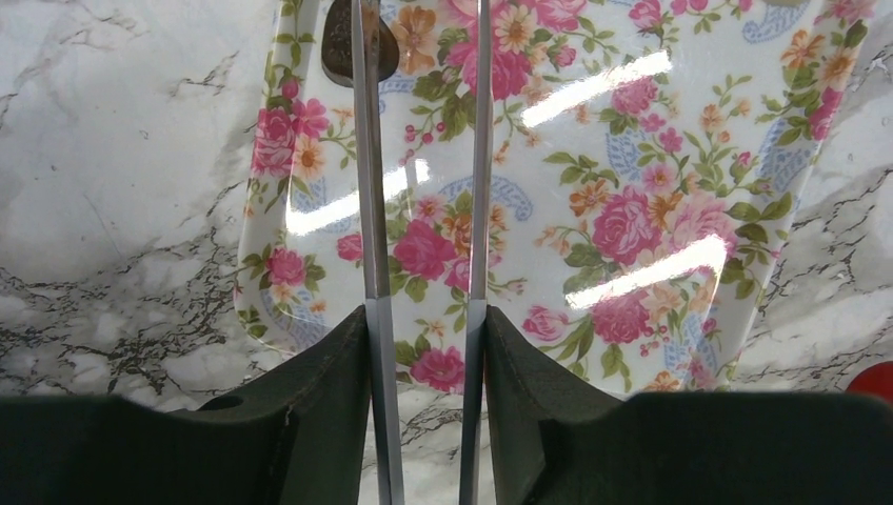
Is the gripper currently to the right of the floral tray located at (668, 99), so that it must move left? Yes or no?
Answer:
No.
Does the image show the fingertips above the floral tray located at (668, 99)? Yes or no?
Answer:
No.
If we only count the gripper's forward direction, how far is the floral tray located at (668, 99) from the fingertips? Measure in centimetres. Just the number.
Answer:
8.5
